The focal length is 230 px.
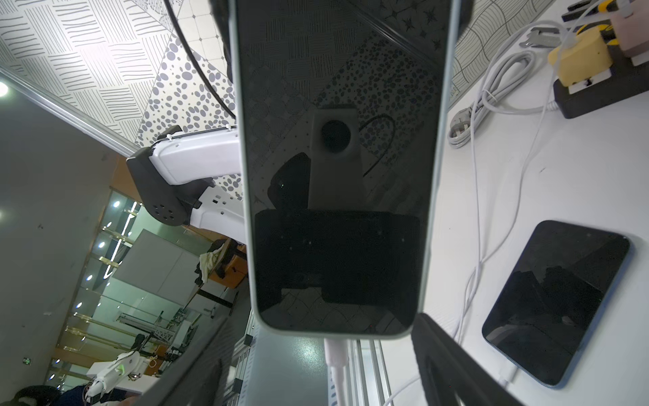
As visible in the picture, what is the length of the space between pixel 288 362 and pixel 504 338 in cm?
47.2

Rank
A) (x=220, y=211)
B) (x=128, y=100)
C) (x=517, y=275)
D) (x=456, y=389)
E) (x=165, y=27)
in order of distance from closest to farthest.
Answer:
(x=456, y=389) < (x=517, y=275) < (x=220, y=211) < (x=165, y=27) < (x=128, y=100)

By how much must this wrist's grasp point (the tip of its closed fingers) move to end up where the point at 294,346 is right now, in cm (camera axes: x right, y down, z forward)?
(-6.8, 29.2, 46.7)

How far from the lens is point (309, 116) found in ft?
0.251

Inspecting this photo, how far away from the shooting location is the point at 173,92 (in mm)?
605

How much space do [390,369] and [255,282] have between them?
346 mm

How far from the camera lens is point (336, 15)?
0.225ft

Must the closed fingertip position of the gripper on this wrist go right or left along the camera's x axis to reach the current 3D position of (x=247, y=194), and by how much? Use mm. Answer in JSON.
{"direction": "left", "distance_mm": 28}

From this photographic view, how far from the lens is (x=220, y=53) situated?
22.11 inches

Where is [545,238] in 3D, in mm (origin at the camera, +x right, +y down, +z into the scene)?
(256, 43, 259)

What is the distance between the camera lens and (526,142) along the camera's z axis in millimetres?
344

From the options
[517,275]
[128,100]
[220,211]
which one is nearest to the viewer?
[517,275]

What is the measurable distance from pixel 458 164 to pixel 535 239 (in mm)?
202

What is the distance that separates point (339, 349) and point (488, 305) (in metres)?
0.270

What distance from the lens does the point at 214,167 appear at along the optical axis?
1.091 ft

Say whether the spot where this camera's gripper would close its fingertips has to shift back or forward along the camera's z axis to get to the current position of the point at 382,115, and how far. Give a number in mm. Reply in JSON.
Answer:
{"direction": "back", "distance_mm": 19}

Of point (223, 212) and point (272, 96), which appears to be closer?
point (272, 96)

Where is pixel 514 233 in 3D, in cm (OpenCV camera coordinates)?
(25.1, 4.2, 29.5)

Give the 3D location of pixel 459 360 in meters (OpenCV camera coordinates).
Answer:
(0.041, 0.045, 0.067)

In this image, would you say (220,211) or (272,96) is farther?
(220,211)

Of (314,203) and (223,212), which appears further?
(223,212)

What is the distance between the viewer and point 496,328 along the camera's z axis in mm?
256

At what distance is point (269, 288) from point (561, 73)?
1.415 feet

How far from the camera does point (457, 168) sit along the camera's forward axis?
43.3cm

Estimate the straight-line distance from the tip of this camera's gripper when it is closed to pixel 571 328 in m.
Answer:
0.265

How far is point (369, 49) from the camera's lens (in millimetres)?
71

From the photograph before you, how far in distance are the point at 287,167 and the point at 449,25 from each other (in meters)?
0.065
